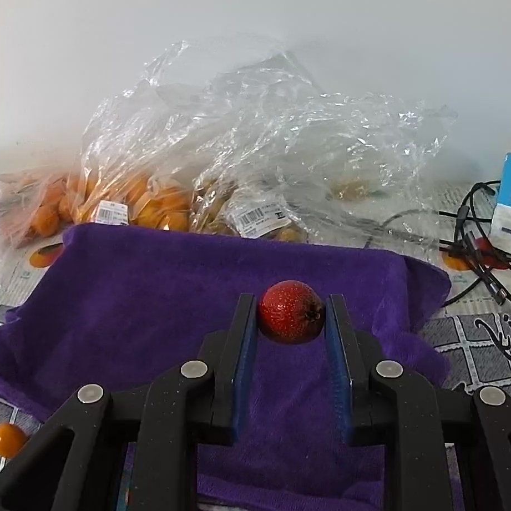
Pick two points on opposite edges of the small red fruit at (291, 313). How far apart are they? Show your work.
Actual size ≈ 2.1 cm
Endpoints: (291, 281), (291, 343)
Size in pixels = 343 - 281 = 62 px
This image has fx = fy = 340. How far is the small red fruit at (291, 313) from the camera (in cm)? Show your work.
Distance = focal length * actual size / size in pixels = 340 * 2.1 / 62 = 11.5 cm
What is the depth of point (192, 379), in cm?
6.9
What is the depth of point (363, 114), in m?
0.304
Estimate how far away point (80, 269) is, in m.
0.300
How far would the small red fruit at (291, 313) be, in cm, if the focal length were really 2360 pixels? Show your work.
Distance = focal length * actual size / size in pixels = 2360 * 2.1 / 62 = 79.9 cm
